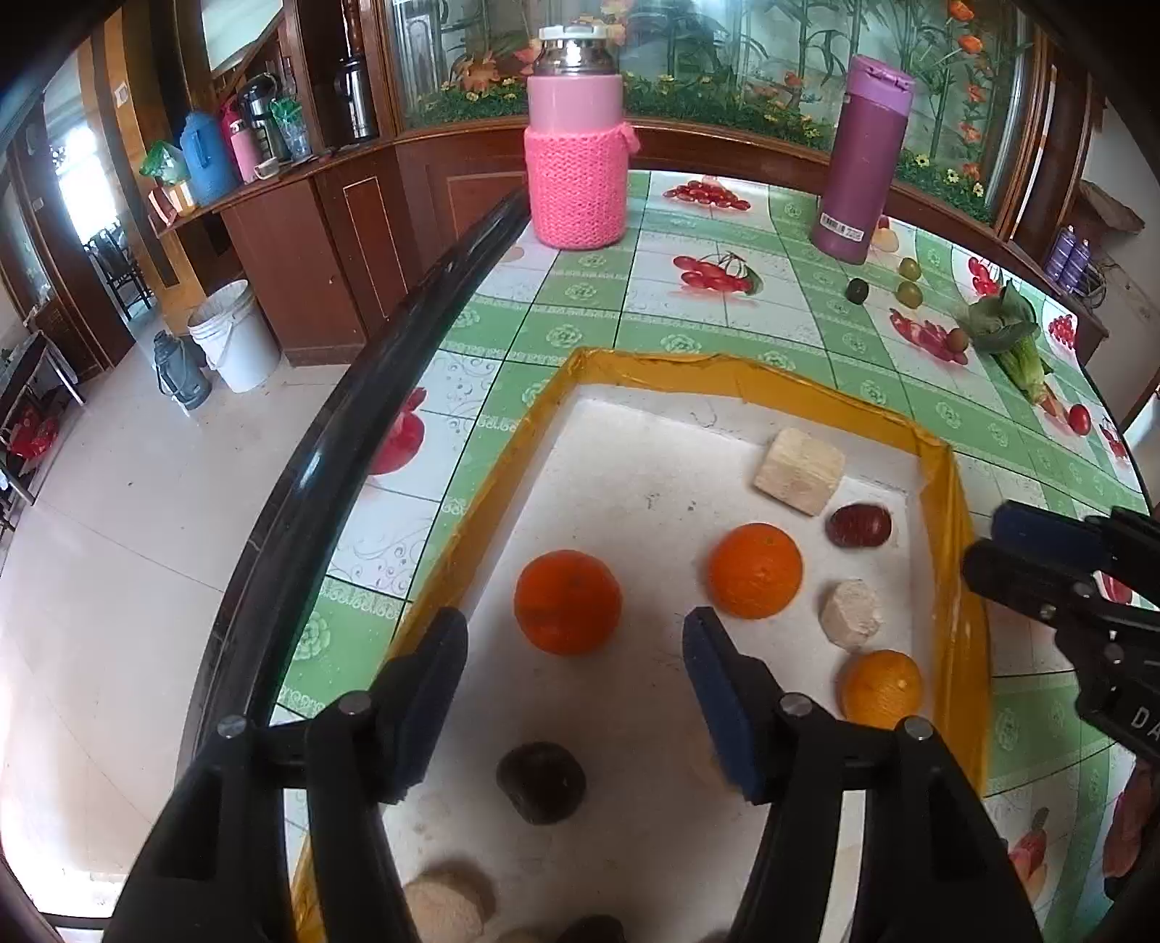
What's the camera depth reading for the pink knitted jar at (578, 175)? Roughly 25.3 centimetres
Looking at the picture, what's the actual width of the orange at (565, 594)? Roughly 3.4 centimetres
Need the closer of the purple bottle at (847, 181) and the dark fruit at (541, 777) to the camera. The dark fruit
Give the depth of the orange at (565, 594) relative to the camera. Roughly 13.4 centimetres
